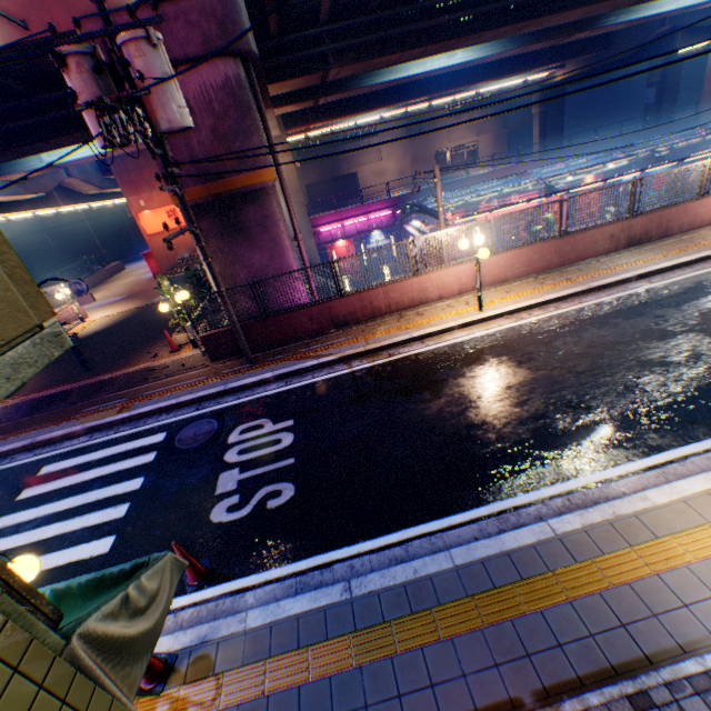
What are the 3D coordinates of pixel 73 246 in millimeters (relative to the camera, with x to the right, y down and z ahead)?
(-37777, -14679, 47688)

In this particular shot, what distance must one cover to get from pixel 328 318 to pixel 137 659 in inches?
403

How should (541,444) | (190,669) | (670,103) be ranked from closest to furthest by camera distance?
(190,669) → (541,444) → (670,103)

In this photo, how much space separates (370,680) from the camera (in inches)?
148

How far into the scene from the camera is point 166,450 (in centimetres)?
851

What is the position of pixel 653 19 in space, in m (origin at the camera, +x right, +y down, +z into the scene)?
(16.90, -19.04, 20.14)

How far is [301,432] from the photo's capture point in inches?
313

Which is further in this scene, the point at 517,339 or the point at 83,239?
the point at 83,239

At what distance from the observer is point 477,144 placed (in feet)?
165

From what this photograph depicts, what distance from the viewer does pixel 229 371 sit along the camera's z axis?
36.1 ft

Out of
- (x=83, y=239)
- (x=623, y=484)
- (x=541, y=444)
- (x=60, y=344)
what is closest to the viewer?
(x=60, y=344)

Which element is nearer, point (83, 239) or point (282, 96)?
point (282, 96)

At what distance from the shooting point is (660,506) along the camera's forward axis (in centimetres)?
463

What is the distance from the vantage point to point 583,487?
532 cm

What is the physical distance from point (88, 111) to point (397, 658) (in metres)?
10.6

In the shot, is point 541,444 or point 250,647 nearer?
point 250,647

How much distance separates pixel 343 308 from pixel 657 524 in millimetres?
9088

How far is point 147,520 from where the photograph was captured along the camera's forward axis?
6.70m

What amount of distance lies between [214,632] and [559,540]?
14.9 feet

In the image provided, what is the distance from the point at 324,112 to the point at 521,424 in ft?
98.1

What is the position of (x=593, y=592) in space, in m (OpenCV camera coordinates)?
(2.67, 2.66, 3.98)

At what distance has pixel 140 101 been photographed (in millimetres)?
7875

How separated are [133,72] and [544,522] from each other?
35.2 ft
